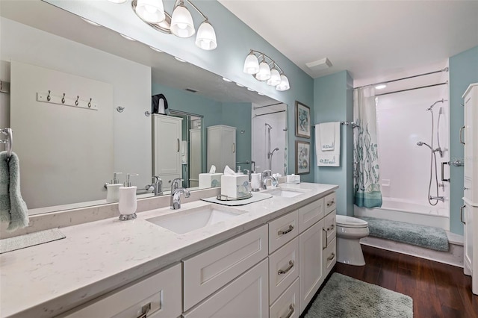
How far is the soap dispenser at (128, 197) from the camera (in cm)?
93.7
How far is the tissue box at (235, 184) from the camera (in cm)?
139.6
